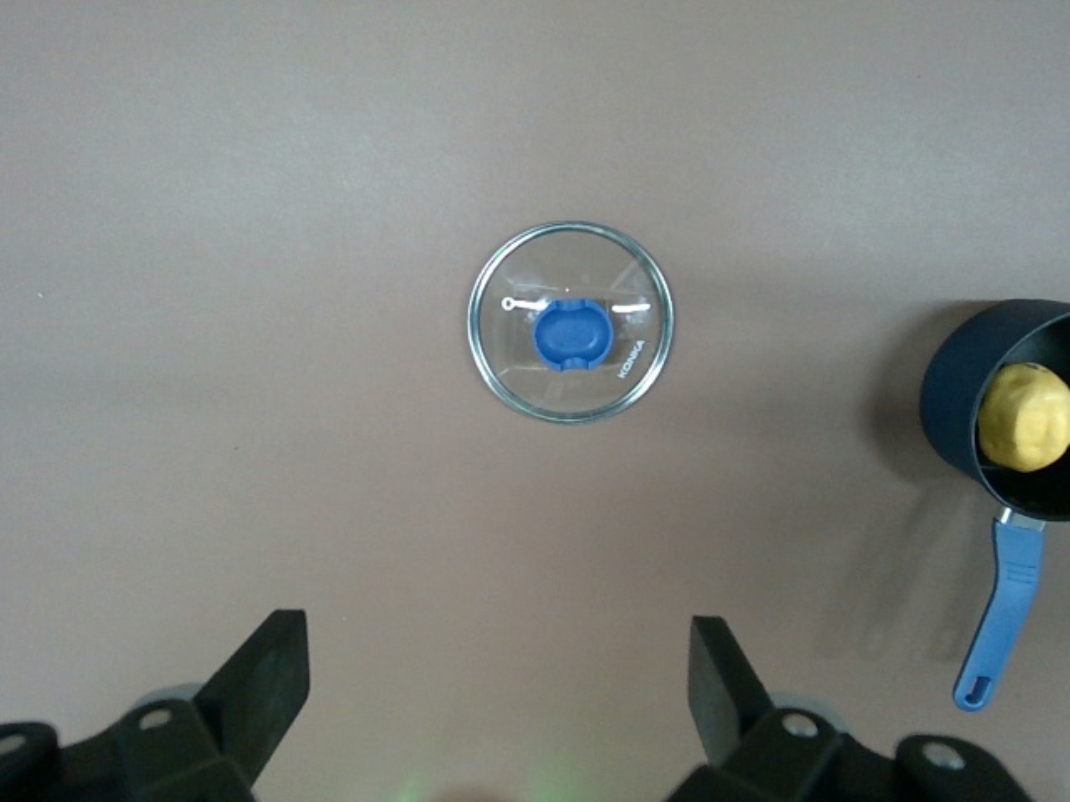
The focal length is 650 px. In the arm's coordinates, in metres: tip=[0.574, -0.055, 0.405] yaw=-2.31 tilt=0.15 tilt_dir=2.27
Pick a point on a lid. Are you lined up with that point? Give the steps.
Lid: pixel (570, 308)
Spot straight below the gripper: (537, 369)
Gap right in the image ≈ 0.028 m
Gap up in the image ≈ 0.057 m
Image right, in the arm's axes = (cos(yaw), sin(yaw)) = (cos(-2.31), sin(-2.31)) = (-0.674, -0.739)
Image up, in the arm's axes = (-sin(yaw), cos(yaw)) = (0.739, -0.674)
Move = gap right * image right + gap up * image up = 0.028 * (-0.674, -0.739) + 0.057 * (0.739, -0.674) = (0.023, -0.059) m
Goal = tip + move = (0.574, -0.055) + (0.023, -0.059) = (0.597, -0.114) m
Length of the move = sqrt(0.023^2 + (-0.059)^2) = 0.063 m
Lined up (within 0.02 m)? 0.063 >= 0.02, so no
